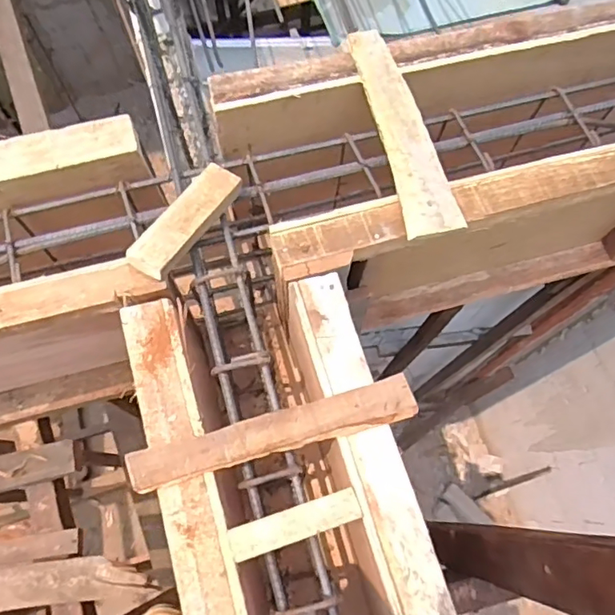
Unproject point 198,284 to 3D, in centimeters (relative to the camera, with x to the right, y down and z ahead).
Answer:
(-14.9, -3.1, 74.0)

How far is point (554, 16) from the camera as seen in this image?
0.875 m

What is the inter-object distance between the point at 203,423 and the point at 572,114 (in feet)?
2.430

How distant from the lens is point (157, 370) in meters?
0.678

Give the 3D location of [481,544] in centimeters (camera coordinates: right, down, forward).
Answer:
(25.6, 34.9, 79.5)

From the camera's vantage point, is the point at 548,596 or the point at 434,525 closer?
the point at 548,596

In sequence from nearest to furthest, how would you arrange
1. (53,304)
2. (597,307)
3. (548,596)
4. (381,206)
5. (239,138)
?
(548,596) < (53,304) < (381,206) < (239,138) < (597,307)

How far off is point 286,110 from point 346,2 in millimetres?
2083

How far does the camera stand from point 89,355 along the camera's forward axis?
1058 mm

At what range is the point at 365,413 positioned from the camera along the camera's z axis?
2.137 ft

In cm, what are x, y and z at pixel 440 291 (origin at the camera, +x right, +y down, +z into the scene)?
(27.2, -3.2, 111.0)

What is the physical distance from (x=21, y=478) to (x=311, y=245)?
0.680 m

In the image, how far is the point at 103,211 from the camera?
84.6 centimetres

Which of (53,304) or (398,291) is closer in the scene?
(53,304)

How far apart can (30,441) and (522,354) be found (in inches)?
92.76

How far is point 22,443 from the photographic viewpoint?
1016 millimetres

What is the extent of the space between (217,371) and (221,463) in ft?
0.427

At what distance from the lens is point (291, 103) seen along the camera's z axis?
2.725 ft

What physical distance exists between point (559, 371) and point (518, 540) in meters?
2.063

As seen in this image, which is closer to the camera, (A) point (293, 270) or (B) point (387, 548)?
(B) point (387, 548)

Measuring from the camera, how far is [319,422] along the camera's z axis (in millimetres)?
643

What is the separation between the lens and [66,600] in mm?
904

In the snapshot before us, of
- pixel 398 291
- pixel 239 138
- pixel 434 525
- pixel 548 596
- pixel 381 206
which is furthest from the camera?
pixel 398 291
